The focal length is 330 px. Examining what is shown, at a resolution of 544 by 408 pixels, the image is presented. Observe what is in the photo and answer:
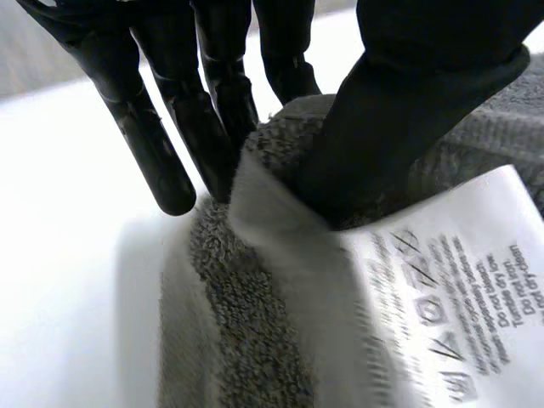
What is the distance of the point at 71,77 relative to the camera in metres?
0.555

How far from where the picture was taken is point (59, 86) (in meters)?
0.556

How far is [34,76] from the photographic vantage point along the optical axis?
0.539 meters

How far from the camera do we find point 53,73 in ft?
1.784
